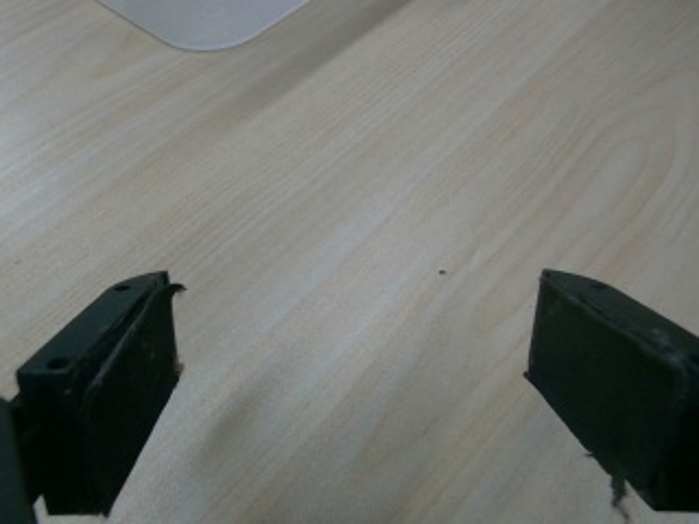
The segment joining the surface at column 127, row 51 and the surface at column 437, row 112 has a length of thirteen centimetres.
The segment joining the surface at column 691, row 25 and the surface at column 573, row 158 has a length of ten centimetres.
The segment joining the surface at column 656, row 234 and the surface at column 503, row 66 has a length of nine centimetres.
Measured from the camera, the surface at column 573, row 158 is seventeen centimetres away.
The camera is separated from the surface at column 503, row 66 by twenty centimetres.
The distance from the camera to the surface at column 437, row 112 is eighteen centimetres.
Judging by eye, the surface at column 597, row 186 is seventeen centimetres from the camera.
The z-distance from the camera to the surface at column 656, row 234 is sixteen centimetres.
